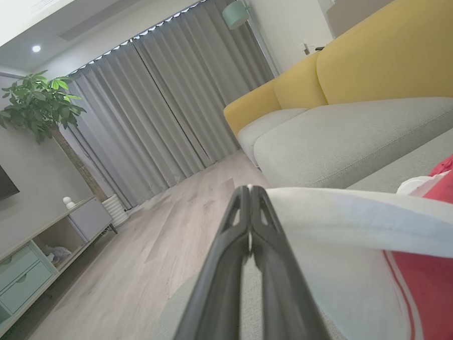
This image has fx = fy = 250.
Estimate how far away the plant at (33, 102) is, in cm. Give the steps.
True size ≈ 67.7 cm
Opposite edges: (22, 78), (50, 137)
Size in the image = sqrt((50 - 22)^2 + (137 - 78)^2) = 65 px
Distance from the camera = focal length * true size / size in the image = 250 * 67.7 / 65 = 260.4 cm
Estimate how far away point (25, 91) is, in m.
2.479
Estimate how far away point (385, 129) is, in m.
0.681
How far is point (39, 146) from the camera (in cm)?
269.6
